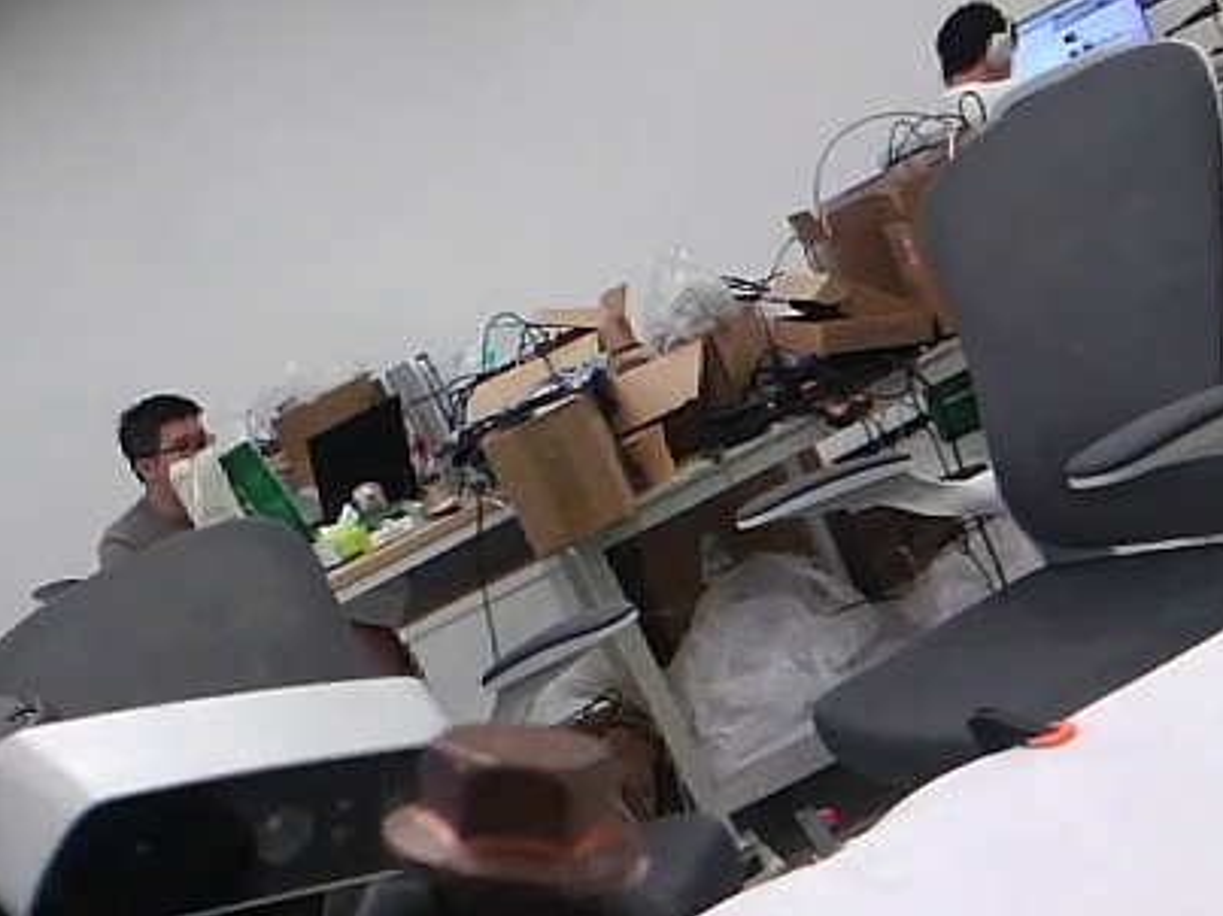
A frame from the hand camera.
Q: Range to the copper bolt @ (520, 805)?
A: 10.8 cm
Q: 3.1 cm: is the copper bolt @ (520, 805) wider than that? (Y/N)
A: N
